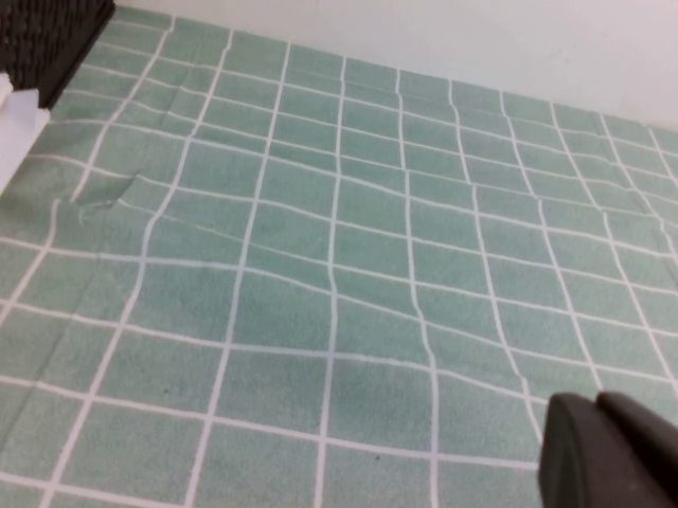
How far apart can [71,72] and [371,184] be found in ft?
0.72

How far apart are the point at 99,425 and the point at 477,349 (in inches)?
7.54

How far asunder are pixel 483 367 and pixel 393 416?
0.07 meters

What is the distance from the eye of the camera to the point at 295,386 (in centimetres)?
29.1

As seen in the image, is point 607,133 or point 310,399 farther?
point 607,133

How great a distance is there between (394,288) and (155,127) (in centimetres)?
19.1

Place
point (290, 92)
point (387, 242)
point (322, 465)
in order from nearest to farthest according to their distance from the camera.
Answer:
point (322, 465)
point (387, 242)
point (290, 92)

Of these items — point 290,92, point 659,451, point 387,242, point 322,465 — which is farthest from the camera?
point 290,92

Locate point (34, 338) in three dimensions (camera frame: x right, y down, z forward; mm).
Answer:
(-127, 33, 276)

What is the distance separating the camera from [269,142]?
44.2 centimetres

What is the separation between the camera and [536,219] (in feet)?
1.49

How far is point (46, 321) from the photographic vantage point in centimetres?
28.4

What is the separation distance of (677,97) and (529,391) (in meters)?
0.42

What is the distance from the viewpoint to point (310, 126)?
0.47 m

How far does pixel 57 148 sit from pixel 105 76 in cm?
10.0

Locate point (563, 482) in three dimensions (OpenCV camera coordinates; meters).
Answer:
(0.036, 0.034, 0.099)

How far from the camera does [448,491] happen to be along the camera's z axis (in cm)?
27.2

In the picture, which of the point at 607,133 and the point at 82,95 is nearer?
the point at 82,95

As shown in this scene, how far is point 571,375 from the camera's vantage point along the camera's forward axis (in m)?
0.35

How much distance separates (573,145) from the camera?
0.55 metres

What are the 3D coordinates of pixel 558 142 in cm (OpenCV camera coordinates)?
(19.4, -10.2, 55.0)

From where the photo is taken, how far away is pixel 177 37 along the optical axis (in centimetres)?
52.3

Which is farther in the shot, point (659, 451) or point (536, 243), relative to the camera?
point (536, 243)
